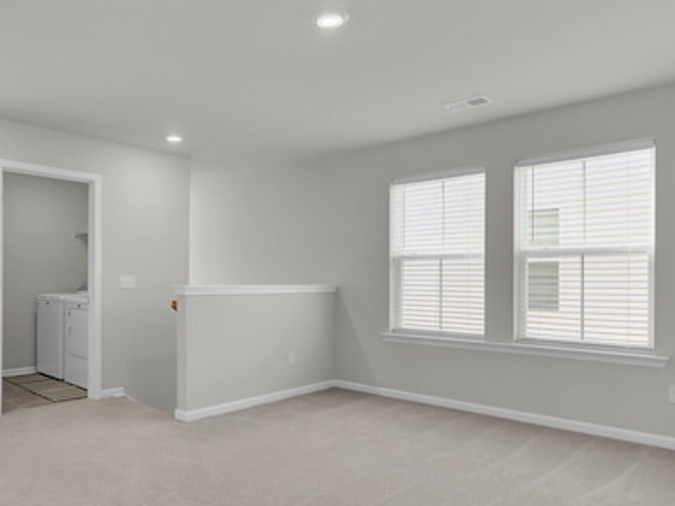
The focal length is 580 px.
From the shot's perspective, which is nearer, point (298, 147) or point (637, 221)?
point (637, 221)

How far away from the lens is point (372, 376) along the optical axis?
5.56 metres

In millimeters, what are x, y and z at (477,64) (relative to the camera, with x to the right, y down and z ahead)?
(808, -1114, 3654)

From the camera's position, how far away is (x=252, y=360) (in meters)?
4.90

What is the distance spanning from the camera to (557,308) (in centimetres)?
461

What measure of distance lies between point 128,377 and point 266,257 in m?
2.09

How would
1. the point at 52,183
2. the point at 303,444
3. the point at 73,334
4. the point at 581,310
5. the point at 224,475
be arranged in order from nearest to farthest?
1. the point at 224,475
2. the point at 303,444
3. the point at 581,310
4. the point at 73,334
5. the point at 52,183

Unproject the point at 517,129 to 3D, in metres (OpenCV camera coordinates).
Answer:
(1.36, -0.95, 4.79)

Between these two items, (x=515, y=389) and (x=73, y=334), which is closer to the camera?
(x=515, y=389)

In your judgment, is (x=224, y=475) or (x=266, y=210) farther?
(x=266, y=210)

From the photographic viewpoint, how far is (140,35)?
9.90 feet

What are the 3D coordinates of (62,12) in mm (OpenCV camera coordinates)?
(-1334, -1167, 2696)

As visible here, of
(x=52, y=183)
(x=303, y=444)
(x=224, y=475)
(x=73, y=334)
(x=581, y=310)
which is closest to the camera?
(x=224, y=475)

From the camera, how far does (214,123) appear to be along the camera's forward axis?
15.8 ft

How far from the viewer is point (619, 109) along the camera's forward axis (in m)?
4.35

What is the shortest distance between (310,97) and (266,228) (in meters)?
2.55

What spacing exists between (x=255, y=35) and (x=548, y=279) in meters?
2.90

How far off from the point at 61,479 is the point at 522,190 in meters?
3.87

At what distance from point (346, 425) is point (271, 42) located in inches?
107

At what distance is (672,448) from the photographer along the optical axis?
13.3 feet

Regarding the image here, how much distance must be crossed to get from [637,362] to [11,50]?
173 inches

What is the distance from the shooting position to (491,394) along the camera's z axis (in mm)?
4836

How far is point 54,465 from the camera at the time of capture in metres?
3.15
